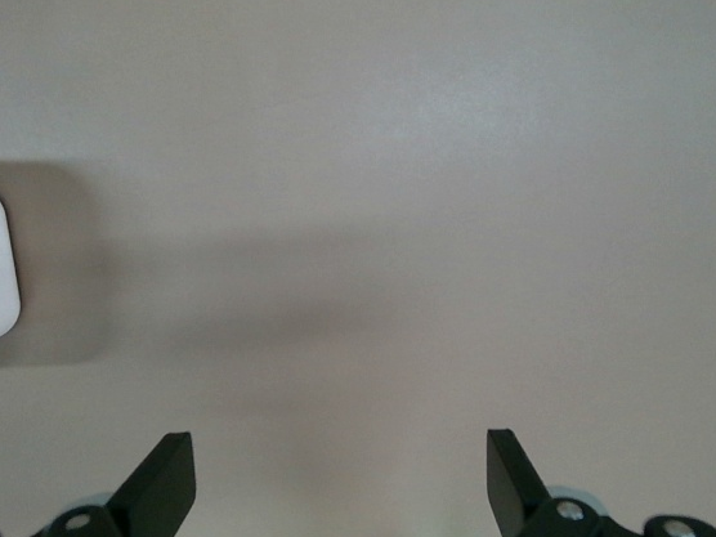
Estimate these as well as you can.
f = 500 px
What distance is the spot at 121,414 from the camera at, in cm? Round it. 66 cm
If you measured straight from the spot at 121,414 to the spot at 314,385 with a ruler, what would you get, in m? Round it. 0.26 m
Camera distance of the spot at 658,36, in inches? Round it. 21 in
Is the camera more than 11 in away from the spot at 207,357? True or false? true
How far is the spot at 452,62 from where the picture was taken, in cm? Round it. 55 cm
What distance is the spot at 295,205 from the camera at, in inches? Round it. 23 in
